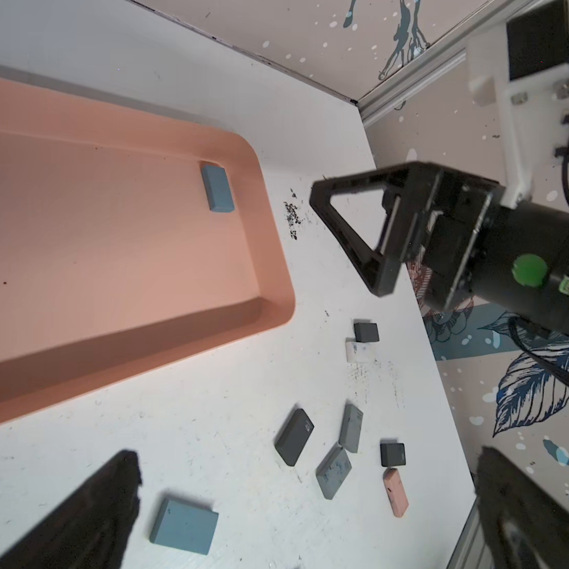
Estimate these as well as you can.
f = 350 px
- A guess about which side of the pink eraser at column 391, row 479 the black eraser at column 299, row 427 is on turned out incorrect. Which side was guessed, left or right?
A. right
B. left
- A
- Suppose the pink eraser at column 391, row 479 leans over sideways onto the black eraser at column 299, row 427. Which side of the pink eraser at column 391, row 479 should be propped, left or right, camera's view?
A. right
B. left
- B
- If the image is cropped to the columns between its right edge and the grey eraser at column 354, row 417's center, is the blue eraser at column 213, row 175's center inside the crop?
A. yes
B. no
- B
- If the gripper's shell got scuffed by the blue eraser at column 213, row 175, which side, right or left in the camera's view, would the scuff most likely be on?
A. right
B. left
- B
